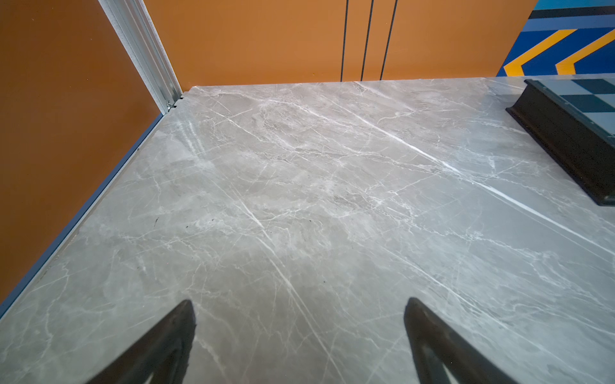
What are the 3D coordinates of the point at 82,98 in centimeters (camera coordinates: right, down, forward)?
(-28.3, -10.9, 28.0)

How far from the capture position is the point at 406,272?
0.17m

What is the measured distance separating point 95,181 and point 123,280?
186mm

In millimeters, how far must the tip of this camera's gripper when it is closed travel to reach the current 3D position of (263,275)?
88

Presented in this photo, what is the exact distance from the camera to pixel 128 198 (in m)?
0.24

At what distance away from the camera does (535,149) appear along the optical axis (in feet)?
0.81

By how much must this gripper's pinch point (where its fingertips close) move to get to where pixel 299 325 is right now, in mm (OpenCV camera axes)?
(1, 40, 58)

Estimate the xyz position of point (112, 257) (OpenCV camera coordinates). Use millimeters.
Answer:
(-169, 59, 195)

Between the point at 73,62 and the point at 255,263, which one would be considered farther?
the point at 73,62

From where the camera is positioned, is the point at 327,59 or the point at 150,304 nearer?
the point at 150,304

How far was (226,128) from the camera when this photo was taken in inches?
12.39

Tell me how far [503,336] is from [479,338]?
1.6 cm

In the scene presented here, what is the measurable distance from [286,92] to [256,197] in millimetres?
219

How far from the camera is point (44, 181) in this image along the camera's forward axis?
0.771ft

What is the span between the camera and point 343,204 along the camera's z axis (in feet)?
0.71

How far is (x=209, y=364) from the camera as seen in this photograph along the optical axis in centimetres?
14.2

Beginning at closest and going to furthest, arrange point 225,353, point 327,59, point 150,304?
point 225,353
point 150,304
point 327,59

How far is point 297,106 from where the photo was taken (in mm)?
341

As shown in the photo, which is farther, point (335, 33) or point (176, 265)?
point (335, 33)

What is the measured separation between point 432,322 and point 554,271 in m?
0.17

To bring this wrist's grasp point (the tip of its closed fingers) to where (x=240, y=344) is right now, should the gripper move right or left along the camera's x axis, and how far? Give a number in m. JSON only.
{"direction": "left", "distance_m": 0.040}

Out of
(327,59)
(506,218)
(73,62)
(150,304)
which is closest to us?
(150,304)

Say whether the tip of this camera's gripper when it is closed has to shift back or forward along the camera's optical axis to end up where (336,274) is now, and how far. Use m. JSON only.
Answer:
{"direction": "forward", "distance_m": 0.079}

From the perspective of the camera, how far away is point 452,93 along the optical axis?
33.6 cm

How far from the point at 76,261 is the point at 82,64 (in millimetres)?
247

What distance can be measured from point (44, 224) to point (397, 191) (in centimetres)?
37.1

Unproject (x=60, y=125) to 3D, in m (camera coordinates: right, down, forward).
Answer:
(-0.283, -0.069, 0.254)
